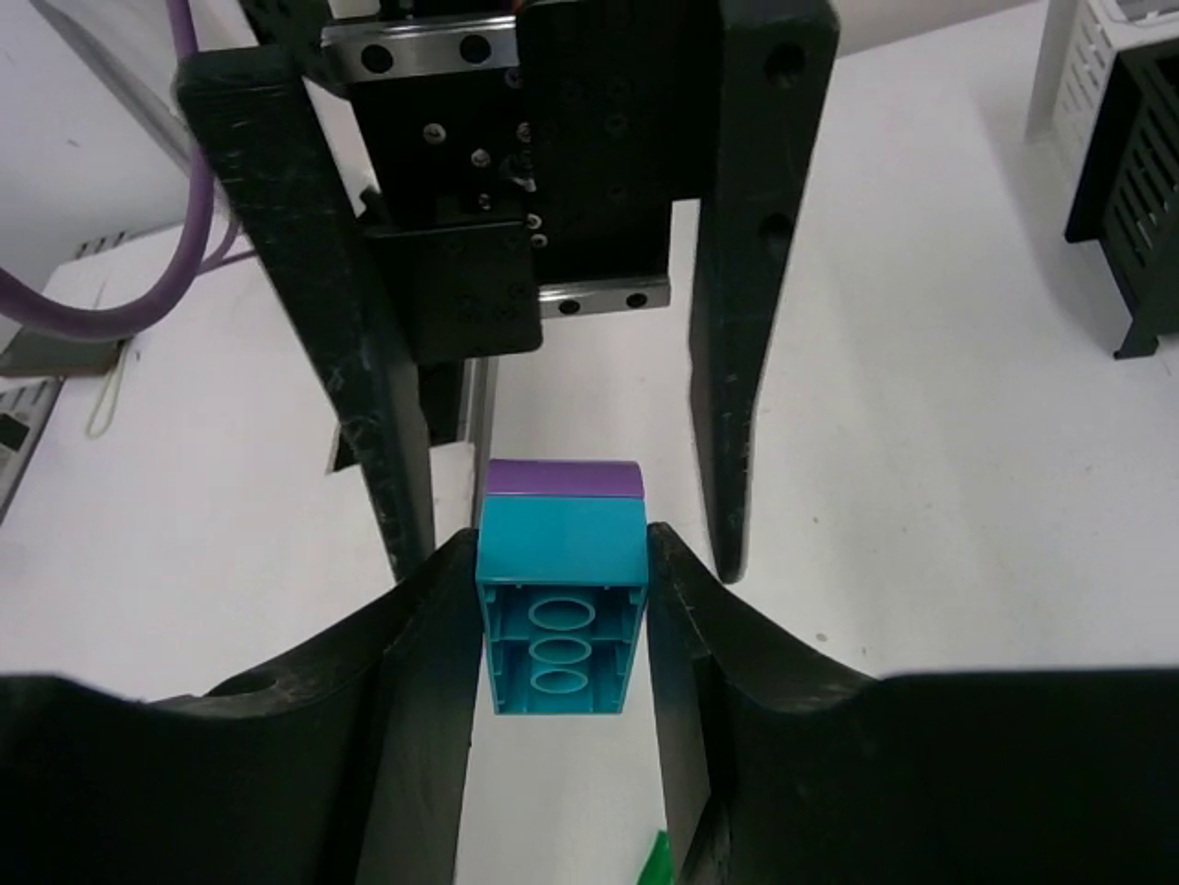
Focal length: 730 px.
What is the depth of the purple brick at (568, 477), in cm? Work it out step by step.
True size ≈ 3.1 cm
Edge pixels: (487, 475), (641, 480)
Size in the image = √((641 - 487)² + (480 - 475)²) = 154 px
Depth = focal length · true size / size in the image = 730 · 3.1 / 154 = 14.7 cm
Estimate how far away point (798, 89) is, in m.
0.136
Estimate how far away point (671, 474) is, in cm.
47.7
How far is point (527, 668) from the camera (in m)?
0.165
